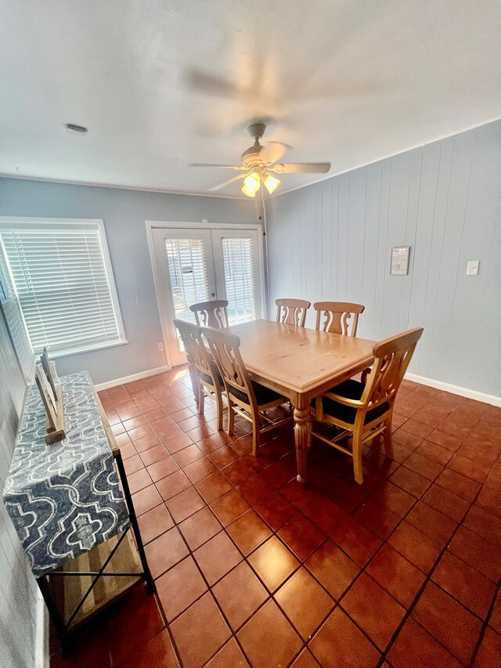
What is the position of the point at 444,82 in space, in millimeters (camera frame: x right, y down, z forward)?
(1136, -1473, 1541)

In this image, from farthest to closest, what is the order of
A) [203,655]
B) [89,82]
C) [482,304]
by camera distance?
[482,304]
[89,82]
[203,655]

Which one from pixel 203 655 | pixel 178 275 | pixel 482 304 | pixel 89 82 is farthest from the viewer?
pixel 178 275

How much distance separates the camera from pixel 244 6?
3.33ft

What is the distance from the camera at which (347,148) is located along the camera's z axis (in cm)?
241

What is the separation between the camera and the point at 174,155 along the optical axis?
7.52 feet

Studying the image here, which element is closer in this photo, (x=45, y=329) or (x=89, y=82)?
(x=89, y=82)

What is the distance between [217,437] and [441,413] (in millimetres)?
1994

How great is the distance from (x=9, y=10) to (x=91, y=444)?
164 cm

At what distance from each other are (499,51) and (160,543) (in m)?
3.07

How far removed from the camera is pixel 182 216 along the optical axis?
11.6 feet

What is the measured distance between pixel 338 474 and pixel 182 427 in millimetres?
1376

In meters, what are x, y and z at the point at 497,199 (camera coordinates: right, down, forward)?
(2.00, -1.09, 2.13)

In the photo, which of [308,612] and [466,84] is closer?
[308,612]

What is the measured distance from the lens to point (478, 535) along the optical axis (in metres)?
1.33

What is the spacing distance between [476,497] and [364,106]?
2.53 meters

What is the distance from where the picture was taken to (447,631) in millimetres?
1008

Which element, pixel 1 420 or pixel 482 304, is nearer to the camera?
pixel 1 420

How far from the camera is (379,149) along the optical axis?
2.50 m

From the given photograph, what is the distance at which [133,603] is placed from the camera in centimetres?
117

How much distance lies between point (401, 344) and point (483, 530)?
3.42 feet

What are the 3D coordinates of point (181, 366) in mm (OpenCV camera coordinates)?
(-1013, 481, 3842)

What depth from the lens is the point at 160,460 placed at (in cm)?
203
